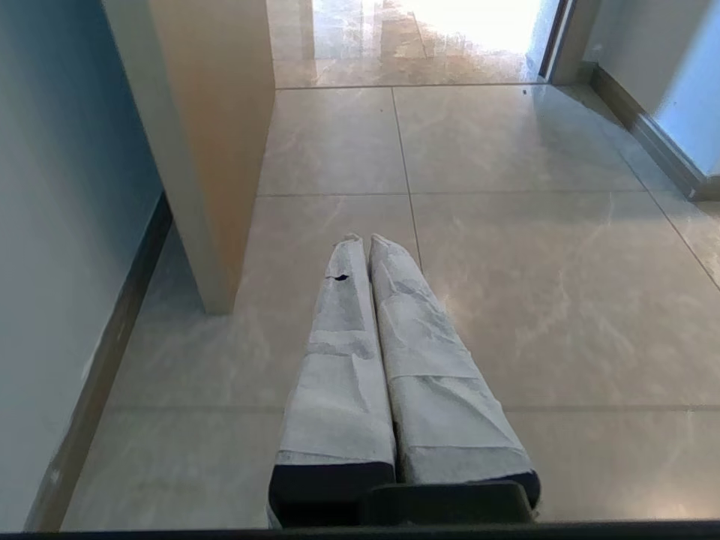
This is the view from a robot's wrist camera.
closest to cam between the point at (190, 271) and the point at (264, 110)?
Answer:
point at (190, 271)
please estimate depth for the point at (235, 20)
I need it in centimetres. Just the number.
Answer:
102.2
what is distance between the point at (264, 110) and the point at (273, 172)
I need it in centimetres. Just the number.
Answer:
22.5
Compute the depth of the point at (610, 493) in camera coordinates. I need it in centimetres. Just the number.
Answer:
73.9
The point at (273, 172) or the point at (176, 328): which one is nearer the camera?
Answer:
point at (176, 328)
